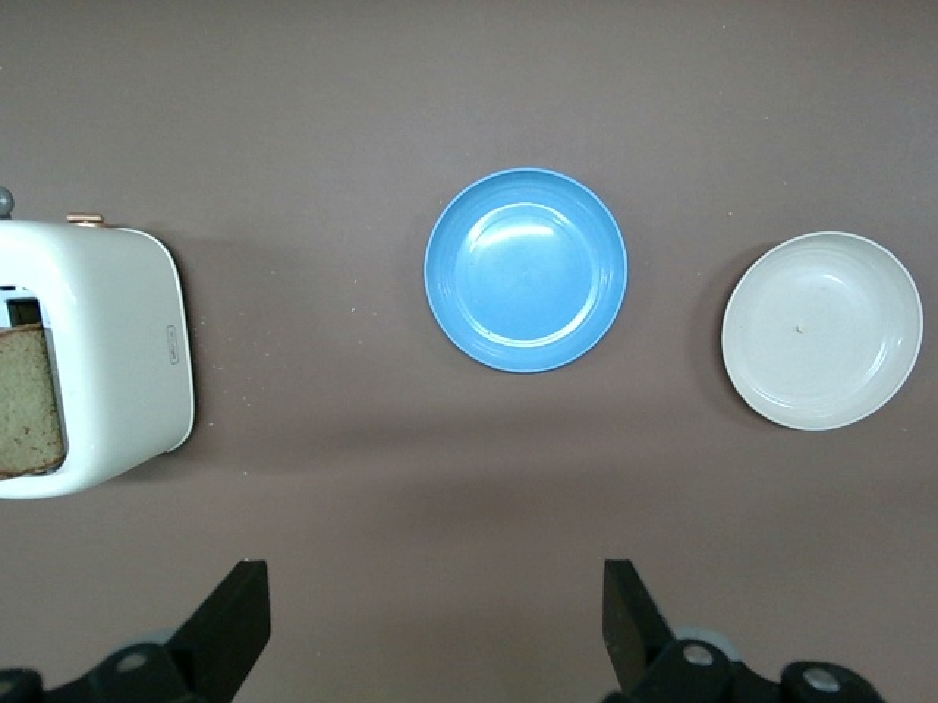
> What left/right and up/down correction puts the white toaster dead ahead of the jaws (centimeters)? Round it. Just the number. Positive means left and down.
[29, -4]
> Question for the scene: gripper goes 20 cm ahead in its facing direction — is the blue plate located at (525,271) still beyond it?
yes
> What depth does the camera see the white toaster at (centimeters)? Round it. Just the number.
45
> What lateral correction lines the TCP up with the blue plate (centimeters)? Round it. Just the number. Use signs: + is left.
-6
